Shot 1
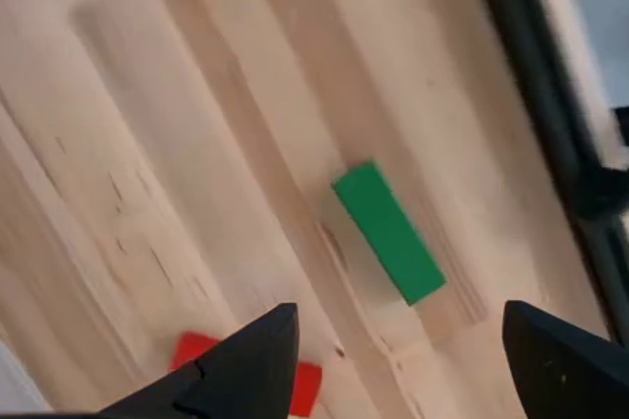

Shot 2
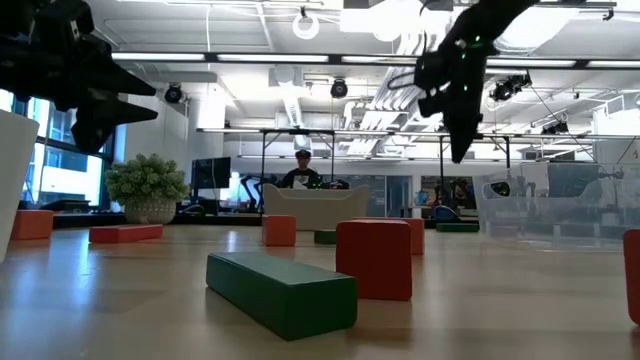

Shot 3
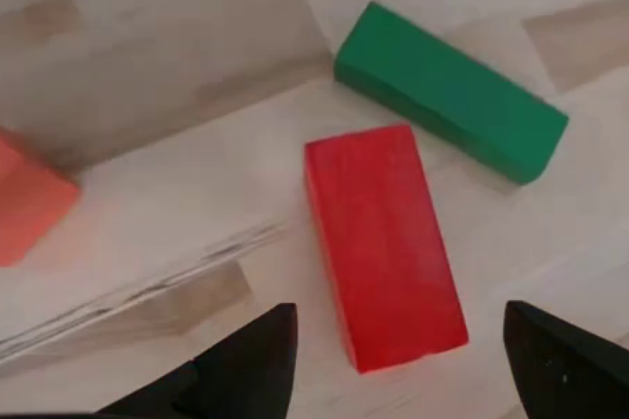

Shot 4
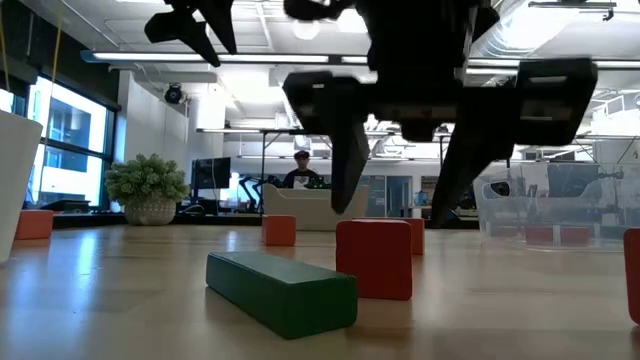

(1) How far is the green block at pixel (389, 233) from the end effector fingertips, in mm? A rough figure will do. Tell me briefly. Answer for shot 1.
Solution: About 122mm.
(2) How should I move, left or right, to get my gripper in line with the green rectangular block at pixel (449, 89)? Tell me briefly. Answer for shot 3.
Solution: Right!
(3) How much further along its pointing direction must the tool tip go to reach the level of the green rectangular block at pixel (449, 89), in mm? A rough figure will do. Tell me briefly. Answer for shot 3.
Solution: About 50mm.
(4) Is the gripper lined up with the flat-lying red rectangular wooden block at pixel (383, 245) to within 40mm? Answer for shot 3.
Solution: Yes
